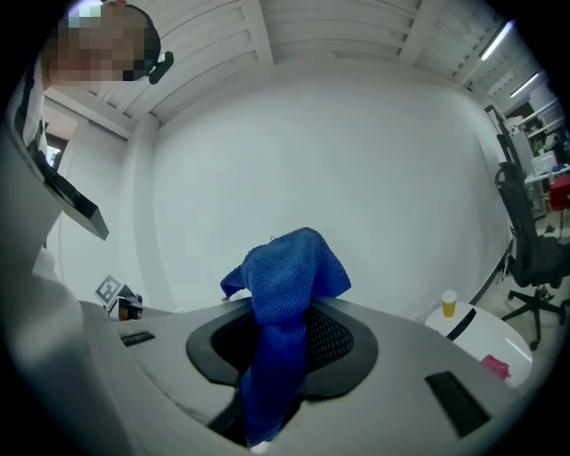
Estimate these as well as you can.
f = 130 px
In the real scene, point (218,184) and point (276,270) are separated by 103.5cm, point to point.
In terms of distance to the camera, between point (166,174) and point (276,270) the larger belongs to point (166,174).
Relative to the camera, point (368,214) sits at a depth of 82.7cm.
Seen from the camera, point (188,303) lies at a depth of 91.1cm.
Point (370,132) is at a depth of 87.4cm.
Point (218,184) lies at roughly 93.3cm from the camera.
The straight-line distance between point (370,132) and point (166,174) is 188.5cm.
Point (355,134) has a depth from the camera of 88.0cm.
